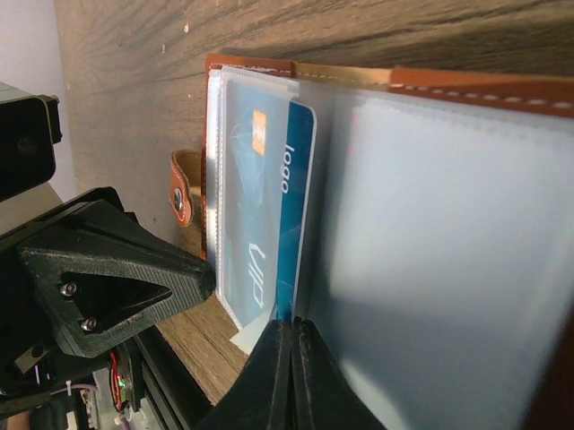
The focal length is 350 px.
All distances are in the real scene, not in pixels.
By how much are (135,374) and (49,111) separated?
264 millimetres

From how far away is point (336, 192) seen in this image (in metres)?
0.09

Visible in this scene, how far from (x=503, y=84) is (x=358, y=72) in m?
0.03

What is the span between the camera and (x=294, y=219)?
9.4cm

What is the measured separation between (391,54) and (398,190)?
3.2cm

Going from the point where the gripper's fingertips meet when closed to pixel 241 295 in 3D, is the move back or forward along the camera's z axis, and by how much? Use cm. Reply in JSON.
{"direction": "forward", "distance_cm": 3.9}

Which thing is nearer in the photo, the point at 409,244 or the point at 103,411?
the point at 409,244

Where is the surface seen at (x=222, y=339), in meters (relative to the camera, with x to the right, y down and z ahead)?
(-0.032, 0.063, 0.177)

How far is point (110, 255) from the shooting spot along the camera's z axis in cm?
14.9

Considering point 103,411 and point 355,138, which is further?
point 103,411

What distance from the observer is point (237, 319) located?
142mm

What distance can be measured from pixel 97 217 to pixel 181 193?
6.0 cm

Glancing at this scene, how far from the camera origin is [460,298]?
0.219 ft

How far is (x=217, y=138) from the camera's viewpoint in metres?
0.13

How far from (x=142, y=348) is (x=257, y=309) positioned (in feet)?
0.81

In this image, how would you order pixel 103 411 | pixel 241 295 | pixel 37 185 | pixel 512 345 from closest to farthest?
pixel 512 345 → pixel 241 295 → pixel 37 185 → pixel 103 411

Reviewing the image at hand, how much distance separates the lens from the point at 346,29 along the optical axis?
88 mm

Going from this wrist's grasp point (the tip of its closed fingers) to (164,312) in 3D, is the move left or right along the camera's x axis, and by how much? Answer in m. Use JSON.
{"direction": "left", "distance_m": 0.056}

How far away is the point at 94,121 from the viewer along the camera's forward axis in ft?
1.21

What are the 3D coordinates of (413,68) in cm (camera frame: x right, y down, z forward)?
(2.8, -3.2, 7.5)

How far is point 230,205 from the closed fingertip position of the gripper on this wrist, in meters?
0.06

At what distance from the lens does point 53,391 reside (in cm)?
35.6

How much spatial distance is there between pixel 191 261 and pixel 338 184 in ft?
0.29

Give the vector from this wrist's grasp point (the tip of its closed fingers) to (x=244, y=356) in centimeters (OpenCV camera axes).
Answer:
(-2.0, 3.0, 6.4)

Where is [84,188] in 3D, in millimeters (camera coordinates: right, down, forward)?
(-281, -37, 486)

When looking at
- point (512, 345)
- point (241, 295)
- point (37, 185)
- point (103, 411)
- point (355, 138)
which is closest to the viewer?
point (512, 345)

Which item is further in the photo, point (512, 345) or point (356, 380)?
point (356, 380)
